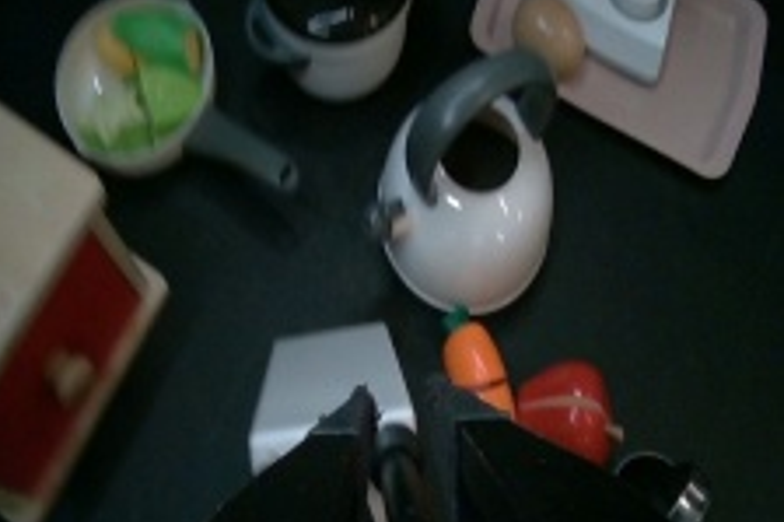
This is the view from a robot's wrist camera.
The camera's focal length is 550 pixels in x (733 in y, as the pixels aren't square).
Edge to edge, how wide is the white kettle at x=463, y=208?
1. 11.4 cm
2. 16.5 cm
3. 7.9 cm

1.

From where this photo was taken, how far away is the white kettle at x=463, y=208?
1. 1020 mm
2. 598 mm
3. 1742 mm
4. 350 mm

4.

